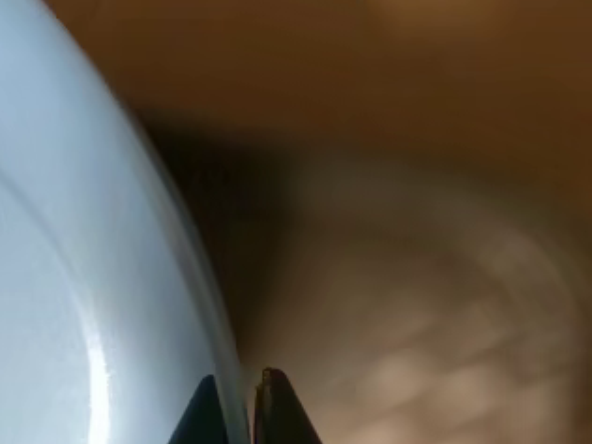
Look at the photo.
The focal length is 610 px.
Prompt: Find the depth of point column 212, row 40. Report lengths in cm.
Response: Relative to the camera, point column 212, row 40 sits at a depth of 16.2 cm.

Prompt: I'd like the distance from the camera to point column 371, row 313. Report lengths in cm.
Response: The distance between the lens and point column 371, row 313 is 15.9 cm.

Prompt: Is point column 476, row 47 nearer than 12 cm to the camera or not?
Response: No.

Prompt: What distance is point column 188, row 120 from the camera at? Report lengths in cm.
Response: Point column 188, row 120 sits 16.1 cm from the camera.

Prompt: Need depth of point column 261, row 338 from the camera. Report lengths in cm.
Response: Point column 261, row 338 appears at a camera distance of 16.0 cm.

Prompt: Range to point column 401, row 87? Report lengths in cm.
Response: From the viewpoint of this photo, point column 401, row 87 is 16.1 cm away.

